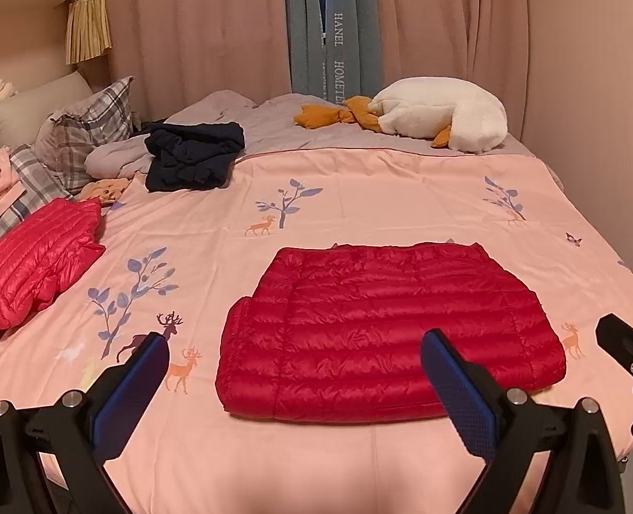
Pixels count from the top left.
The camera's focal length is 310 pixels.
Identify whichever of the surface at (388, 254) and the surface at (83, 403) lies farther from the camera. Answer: The surface at (388, 254).
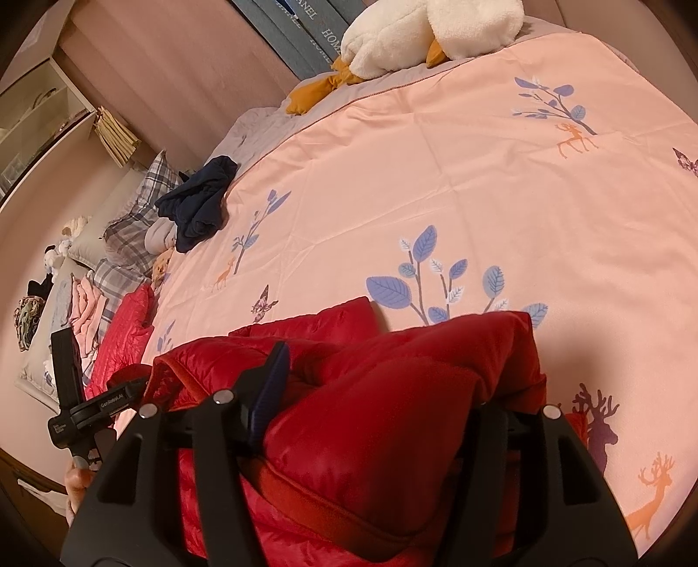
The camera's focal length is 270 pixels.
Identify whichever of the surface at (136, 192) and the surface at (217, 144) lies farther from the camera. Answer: The surface at (217, 144).
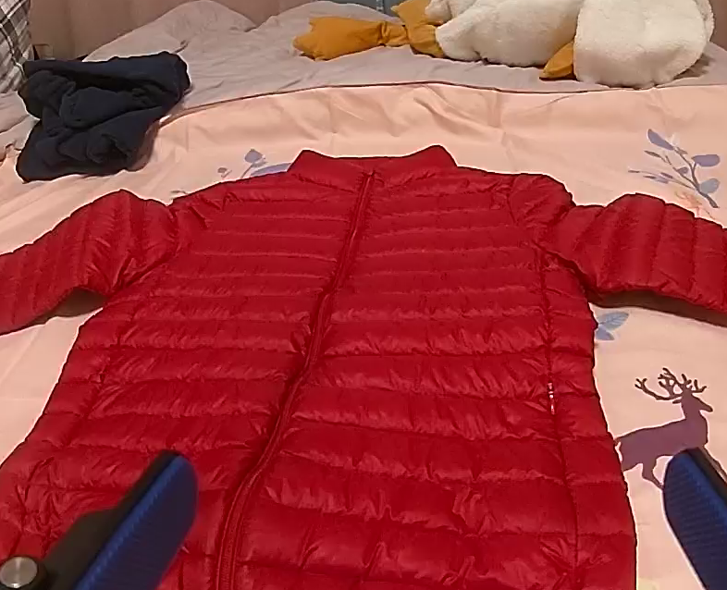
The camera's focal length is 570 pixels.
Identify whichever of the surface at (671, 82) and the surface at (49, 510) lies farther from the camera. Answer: The surface at (671, 82).
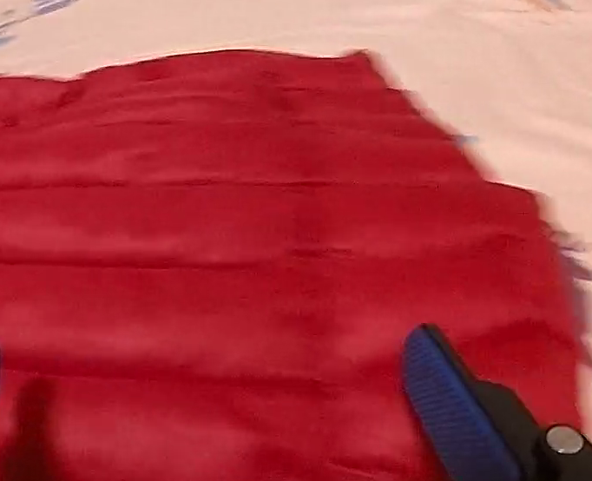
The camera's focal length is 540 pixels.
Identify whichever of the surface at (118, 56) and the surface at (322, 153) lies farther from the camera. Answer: The surface at (118, 56).
